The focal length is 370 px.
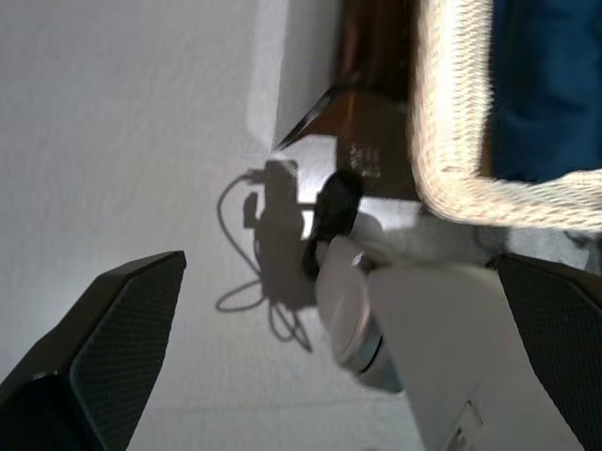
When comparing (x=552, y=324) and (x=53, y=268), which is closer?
(x=552, y=324)

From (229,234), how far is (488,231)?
1.459ft

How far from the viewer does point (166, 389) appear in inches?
25.27

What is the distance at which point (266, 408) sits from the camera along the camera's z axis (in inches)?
25.11

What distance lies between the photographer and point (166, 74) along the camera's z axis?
0.613 m

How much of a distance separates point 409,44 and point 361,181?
356mm

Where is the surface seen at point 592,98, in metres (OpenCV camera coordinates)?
(0.209, -0.094, 0.259)

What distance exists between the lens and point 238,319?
0.636 meters

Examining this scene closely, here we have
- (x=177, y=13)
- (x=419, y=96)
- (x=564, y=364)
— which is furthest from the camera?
(x=177, y=13)

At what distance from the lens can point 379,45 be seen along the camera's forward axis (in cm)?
27.9

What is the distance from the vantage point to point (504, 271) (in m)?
0.106

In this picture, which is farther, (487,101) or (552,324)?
(487,101)

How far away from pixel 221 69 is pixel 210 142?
0.123 metres

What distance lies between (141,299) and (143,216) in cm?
59.1

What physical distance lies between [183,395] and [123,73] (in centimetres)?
56.6

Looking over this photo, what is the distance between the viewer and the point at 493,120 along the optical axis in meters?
0.286

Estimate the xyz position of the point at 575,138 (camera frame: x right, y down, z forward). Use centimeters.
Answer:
(20.3, -6.7, 26.7)

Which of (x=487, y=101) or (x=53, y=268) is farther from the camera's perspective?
(x=53, y=268)

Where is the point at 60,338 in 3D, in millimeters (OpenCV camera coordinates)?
(-43, 20, 65)

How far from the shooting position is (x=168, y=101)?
61.6 cm

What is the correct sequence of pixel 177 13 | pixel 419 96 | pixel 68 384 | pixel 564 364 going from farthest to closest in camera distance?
pixel 177 13 > pixel 419 96 > pixel 564 364 > pixel 68 384

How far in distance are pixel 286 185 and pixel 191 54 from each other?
273 mm

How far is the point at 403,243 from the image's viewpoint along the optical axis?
63.3 cm
